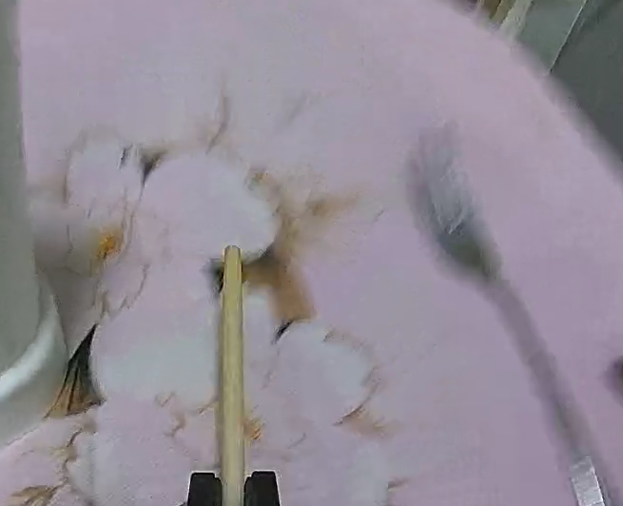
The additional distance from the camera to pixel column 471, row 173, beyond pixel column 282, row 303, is 71 mm.
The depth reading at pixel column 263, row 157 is 225 mm.
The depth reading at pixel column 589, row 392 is 193 mm.
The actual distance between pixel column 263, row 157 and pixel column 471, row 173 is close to 95 mm.
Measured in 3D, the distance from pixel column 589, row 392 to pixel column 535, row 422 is 31 mm.
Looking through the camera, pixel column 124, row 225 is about 186 mm away.
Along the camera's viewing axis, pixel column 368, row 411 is 167 mm out.
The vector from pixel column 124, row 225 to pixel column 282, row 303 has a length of 58 mm.
